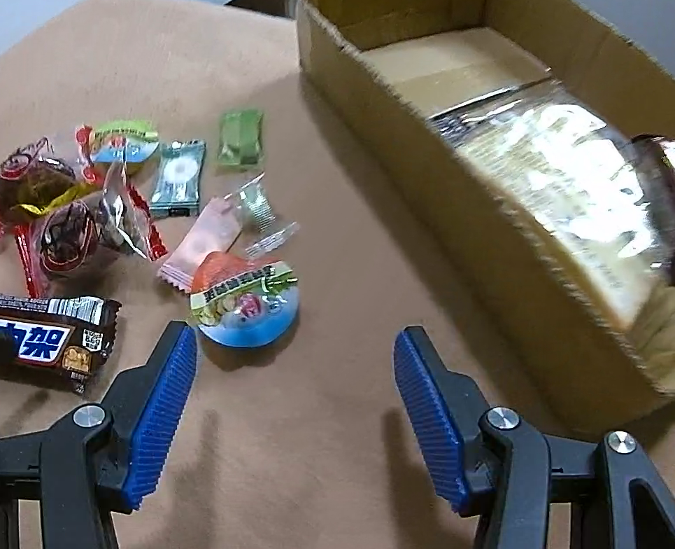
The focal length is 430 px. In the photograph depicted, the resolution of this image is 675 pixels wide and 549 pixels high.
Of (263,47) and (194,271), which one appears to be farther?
(263,47)

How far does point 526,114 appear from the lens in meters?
0.18

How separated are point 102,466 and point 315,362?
0.11 metres

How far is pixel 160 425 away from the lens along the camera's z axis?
0.265ft

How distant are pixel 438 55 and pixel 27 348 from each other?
0.28m

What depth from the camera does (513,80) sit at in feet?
0.79

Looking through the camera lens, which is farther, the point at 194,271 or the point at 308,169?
the point at 308,169

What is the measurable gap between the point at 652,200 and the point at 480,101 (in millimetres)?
123

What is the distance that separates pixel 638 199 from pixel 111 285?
0.23 meters

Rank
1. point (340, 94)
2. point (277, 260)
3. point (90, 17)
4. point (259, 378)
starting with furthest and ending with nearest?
point (90, 17) → point (340, 94) → point (277, 260) → point (259, 378)

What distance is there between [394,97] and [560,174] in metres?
0.08

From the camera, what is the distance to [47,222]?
0.16 metres

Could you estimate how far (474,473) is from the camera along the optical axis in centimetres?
6.8

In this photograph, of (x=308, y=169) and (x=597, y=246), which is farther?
(x=308, y=169)

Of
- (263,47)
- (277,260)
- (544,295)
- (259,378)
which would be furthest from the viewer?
(263,47)

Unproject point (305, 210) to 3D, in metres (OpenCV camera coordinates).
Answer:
(-0.015, -0.029, 0.197)

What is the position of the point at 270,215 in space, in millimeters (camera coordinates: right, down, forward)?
(-30, -27, 191)

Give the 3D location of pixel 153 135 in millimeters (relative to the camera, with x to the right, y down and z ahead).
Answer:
(-99, -74, 209)

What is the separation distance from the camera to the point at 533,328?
0.466ft

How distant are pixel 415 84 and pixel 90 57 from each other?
24.6 cm

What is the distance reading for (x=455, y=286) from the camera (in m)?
0.18

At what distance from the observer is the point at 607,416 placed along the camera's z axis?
4.78 inches

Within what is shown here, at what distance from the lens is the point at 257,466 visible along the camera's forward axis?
0.14 m
